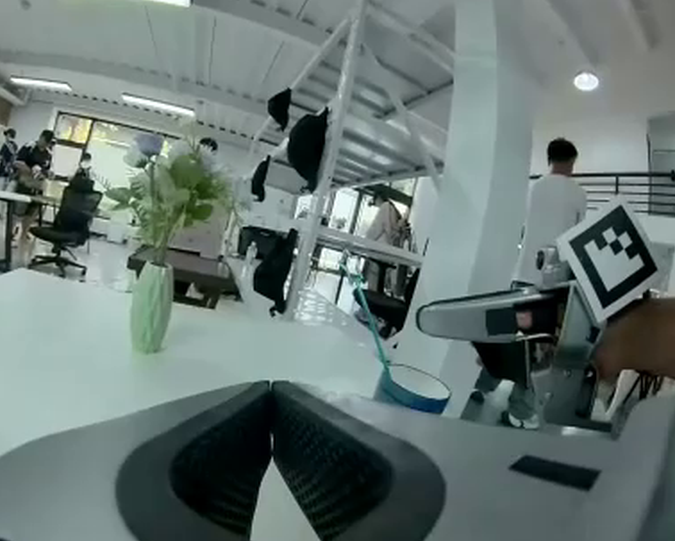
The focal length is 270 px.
Ranking the cup at (415, 388) and the surface at (224, 74) by distance from the camera, which comes out farther?
Answer:
The surface at (224, 74).
Depth of the surface at (515, 213) from the viewer, in centimetres? Roughly is fine.
Answer:
92 cm.
Is the surface at (361, 202) further away from the camera than the surface at (406, 91)? Yes or no?
Answer:
Yes.
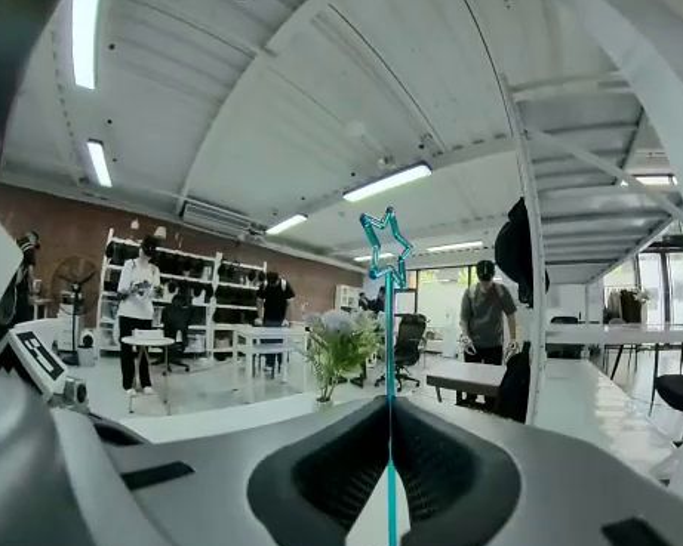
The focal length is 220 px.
Ranking the surface at (535, 373) and the surface at (402, 385) by distance from the camera, which comes out farther?
Answer:
The surface at (402, 385).
Depth of the surface at (322, 101) from the viewer, in centimetres? Roughly is fine.
Answer:
200 cm.
Is the surface at (486, 344) further away from the camera than the surface at (280, 249)? Yes or no?
Answer:
No.
